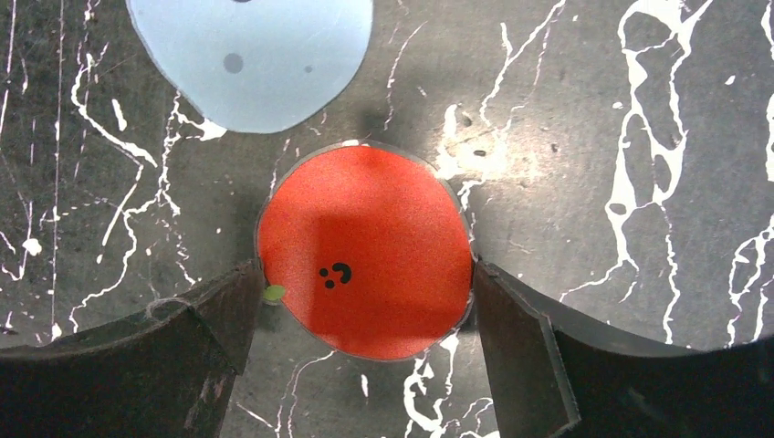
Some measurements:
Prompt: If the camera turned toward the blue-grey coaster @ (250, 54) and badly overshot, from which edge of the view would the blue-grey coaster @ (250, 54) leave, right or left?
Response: right

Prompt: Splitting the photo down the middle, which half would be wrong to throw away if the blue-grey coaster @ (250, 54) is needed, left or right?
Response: left

